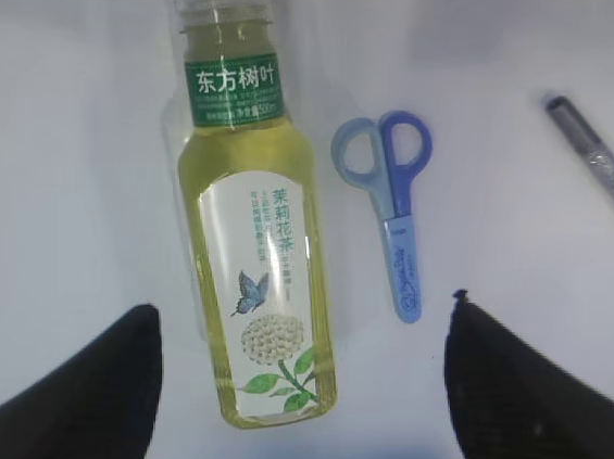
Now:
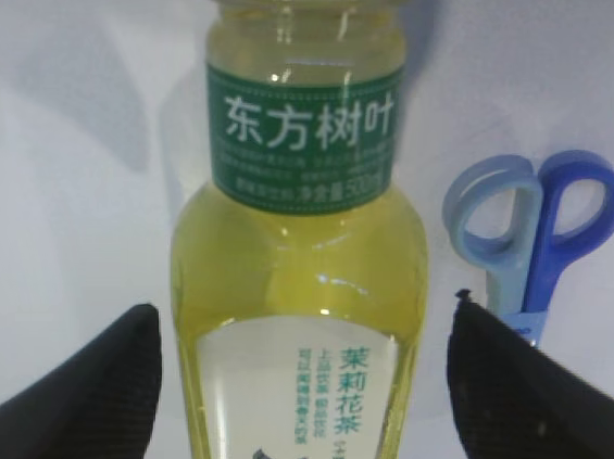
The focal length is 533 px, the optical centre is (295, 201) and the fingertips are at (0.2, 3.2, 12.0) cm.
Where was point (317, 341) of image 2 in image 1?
[259, 186]
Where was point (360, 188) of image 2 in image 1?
[266, 109]
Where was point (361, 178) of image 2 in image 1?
[265, 104]
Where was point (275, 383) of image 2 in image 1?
[241, 218]
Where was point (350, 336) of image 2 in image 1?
[275, 182]
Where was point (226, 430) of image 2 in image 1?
[223, 255]
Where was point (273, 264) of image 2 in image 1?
[229, 150]
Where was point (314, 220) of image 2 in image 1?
[246, 127]
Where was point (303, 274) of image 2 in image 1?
[245, 152]
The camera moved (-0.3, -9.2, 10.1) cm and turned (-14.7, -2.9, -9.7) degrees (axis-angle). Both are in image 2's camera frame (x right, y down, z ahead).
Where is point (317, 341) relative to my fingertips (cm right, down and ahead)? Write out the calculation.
In image 1: (259, 186)
Lens distortion: small
With the camera's turn undone = (259, 186) rotated by (14.7, 2.9, 9.7) degrees = (300, 42)
Shift in y = 42 - 341 = -299 px
Pixels from centre = 42 - 201 = -159 px
Depth = (focal length * move down - pixels from centre * move ahead) / shift = (533 * (-9.2) - (-159) * 10.1) / (-299) = (-4903.6 - (-1605.9)) / (-299) = -3297.7 / (-299) = 11.0 cm
Right of the camera = (x - centre x) * depth / focal length = (317 - 295) * 11.0 / 533 = 0.5 cm
Down from the camera = (y - centre y) * depth / focal length = (341 - 201) * 11.0 / 533 = 2.9 cm
From the fingertips = (right, down, depth) - fingertips = (0.5, 2.9, 11.0) - (0.2, 3.2, 12.0) = (0.3, -0.3, -1.0) cm
Between the fingers? yes
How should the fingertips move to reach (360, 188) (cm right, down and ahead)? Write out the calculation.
In image 1: (266, 109)
Lens distortion: small
With the camera's turn undone = (266, 109) rotated by (14.7, 2.9, 9.7) degrees = (321, -43)
Shift in y = -43 - 188 = -231 px
Pixels from centre = -43 - 201 = -244 px
Depth = (focal length * move down - pixels from centre * move ahead) / shift = (533 * (-9.2) - (-244) * 10.1) / (-231) = (-4903.6 - (-2464.4)) / (-231) = -2439.2 / (-231) = 10.6 cm
Right of the camera = (x - centre x) * depth / focal length = (360 - 295) * 10.6 / 533 = 1.3 cm
Down from the camera = (y - centre y) * depth / focal length = (188 - 201) * 10.6 / 533 = -0.3 cm
From the fingertips = (right, down, depth) - fingertips = (1.3, -0.3, 10.6) - (0.2, 3.2, 12.0) = (1.1, -3.5, -1.4) cm
Between the fingers? no
